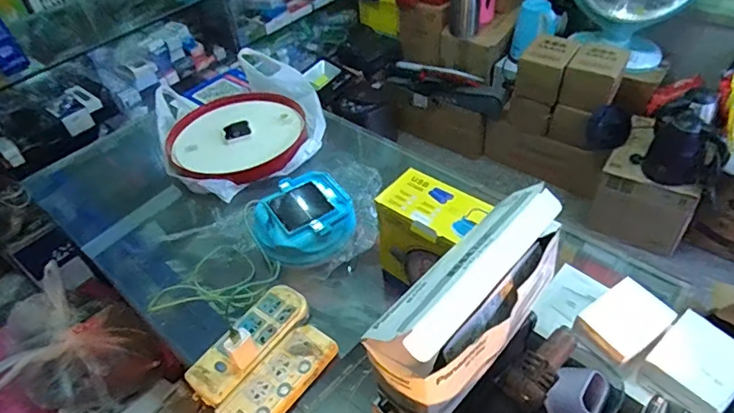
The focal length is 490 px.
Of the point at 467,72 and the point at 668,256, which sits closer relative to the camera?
the point at 668,256

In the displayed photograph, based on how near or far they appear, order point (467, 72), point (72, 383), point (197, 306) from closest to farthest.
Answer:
point (197, 306), point (72, 383), point (467, 72)

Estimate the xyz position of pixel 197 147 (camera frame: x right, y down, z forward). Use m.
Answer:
(-0.370, -0.128, 1.075)

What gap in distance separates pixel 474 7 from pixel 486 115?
47.1 centimetres

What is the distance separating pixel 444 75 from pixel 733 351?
1.828 meters

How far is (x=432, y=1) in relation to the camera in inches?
88.91

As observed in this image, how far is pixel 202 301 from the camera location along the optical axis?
0.840 metres

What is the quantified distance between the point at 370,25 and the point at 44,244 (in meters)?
1.743

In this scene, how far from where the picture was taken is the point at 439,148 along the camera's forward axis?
8.048 feet

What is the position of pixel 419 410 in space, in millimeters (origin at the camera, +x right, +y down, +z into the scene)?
(46, 179, 434)

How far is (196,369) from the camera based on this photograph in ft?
2.299

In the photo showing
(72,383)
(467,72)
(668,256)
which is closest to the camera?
(72,383)

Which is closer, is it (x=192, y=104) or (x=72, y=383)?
(x=72, y=383)

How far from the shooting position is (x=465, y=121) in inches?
92.31

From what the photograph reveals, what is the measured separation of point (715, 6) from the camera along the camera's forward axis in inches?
76.21

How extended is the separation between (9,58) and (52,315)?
2.950ft

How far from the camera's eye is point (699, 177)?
160.0cm

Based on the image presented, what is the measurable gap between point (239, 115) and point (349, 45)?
1519 millimetres

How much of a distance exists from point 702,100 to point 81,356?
196.7cm

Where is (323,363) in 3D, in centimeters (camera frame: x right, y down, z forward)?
(-6.2, 22.5, 70.5)

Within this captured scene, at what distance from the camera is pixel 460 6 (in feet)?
7.148

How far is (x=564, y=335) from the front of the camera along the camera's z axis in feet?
1.566
